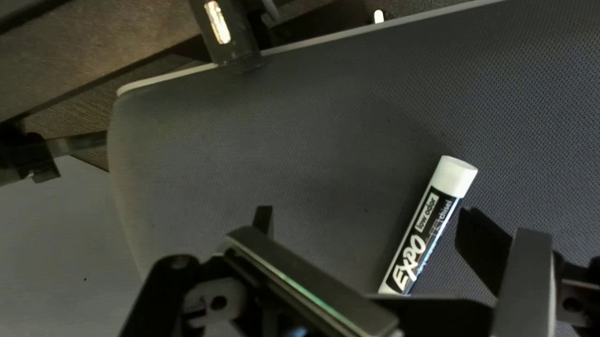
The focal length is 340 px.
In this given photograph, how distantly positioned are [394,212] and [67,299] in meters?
0.621

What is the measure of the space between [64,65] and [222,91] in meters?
0.097

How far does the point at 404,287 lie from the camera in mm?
206

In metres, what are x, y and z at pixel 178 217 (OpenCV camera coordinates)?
(-0.077, 0.030, 0.216)

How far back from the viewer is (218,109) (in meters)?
0.195

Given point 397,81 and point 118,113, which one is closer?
point 397,81

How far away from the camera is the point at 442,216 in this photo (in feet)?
0.636

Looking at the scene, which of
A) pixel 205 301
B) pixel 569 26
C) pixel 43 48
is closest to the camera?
pixel 205 301

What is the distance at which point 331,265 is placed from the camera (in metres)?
0.216

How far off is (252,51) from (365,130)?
0.246ft

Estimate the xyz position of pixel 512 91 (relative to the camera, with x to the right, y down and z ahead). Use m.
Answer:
(0.111, -0.041, 0.181)

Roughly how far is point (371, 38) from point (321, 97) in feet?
0.130

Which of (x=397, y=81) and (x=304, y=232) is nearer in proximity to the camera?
(x=397, y=81)

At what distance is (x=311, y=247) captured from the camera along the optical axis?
21.4 centimetres

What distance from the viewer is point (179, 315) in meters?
0.081

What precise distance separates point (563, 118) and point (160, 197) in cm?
23.3

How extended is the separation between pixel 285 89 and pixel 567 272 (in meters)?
0.145

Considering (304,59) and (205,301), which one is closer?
(205,301)

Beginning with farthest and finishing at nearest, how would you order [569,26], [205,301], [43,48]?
[43,48] > [569,26] > [205,301]

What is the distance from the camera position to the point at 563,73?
0.177 m

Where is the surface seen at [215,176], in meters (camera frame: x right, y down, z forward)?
(-0.052, 0.004, 0.206)

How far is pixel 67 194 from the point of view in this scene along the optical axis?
2.714ft

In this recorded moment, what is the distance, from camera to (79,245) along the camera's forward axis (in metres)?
0.703
